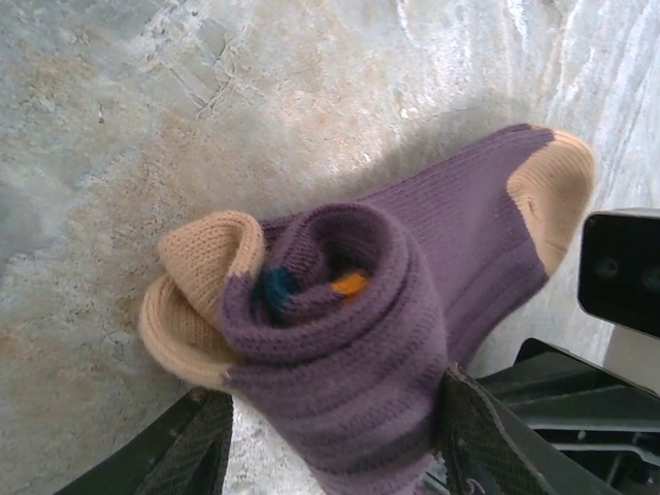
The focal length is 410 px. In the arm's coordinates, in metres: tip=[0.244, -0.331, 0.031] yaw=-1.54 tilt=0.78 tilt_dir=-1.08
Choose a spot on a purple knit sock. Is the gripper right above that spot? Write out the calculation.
Purple knit sock: pixel (384, 288)
Spot straight below the gripper: (334, 388)
Offset right in the image ≈ 0.002 m
Offset up in the image ≈ 0.027 m
Image right, in the arm's axes = (cos(yaw), sin(yaw)) = (cos(-1.54), sin(-1.54)) = (0.031, -1.000)
Image up, in the arm's axes = (-sin(yaw), cos(yaw)) = (1.000, 0.031)
Move = offset right × image right + offset up × image up = 0.002 × (0.031, -1.000) + 0.027 × (1.000, 0.031) = (0.027, -0.001) m
New position = tip + move = (0.244, -0.331) + (0.027, -0.001) = (0.271, -0.332) m
Distance to move = √(0.027² + (-0.001)²) = 0.027 m
Lined up (within 0.02 m)? 0.027 ≥ 0.02, so no
